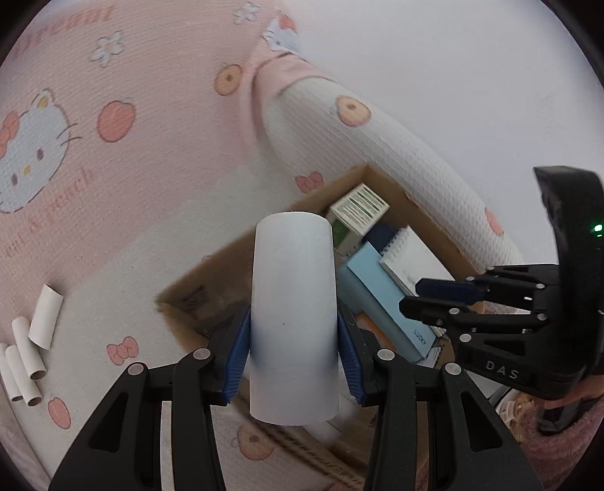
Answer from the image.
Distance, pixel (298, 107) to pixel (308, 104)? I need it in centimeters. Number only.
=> 1.7
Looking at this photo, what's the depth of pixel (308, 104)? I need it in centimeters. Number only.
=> 31.0
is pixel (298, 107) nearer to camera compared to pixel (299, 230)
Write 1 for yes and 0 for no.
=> 0
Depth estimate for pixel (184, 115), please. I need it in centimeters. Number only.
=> 31.1
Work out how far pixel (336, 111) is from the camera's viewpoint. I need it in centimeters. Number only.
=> 30.0
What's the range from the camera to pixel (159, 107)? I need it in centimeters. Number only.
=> 27.1
